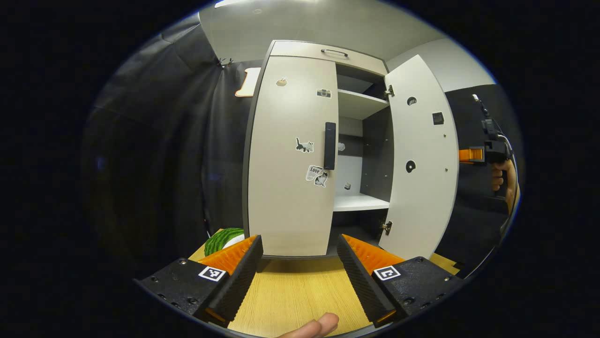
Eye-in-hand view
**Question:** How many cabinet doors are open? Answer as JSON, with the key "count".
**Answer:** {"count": 1}

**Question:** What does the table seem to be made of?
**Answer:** The table seems to be made of light wood.

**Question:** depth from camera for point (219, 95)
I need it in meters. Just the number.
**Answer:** 0.739

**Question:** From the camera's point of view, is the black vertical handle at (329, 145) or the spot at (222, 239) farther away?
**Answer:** spot at (222, 239)

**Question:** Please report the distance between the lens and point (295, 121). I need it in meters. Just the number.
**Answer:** 0.397

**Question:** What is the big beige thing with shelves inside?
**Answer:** It is a cabinet.

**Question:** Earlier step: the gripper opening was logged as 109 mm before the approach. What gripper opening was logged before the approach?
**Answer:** The logged gripper opening was 109 mm.

